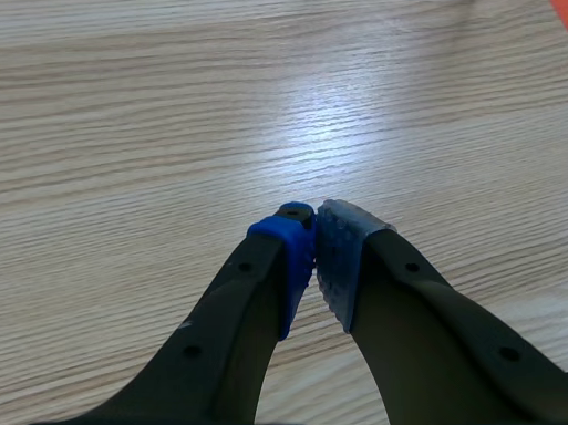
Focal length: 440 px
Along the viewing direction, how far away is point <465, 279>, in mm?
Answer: 192 millimetres.
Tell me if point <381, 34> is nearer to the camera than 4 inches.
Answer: No.
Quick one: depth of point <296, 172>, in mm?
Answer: 196 millimetres.
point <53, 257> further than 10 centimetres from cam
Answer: Yes.
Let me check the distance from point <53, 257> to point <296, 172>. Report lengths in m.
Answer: 0.105 metres.
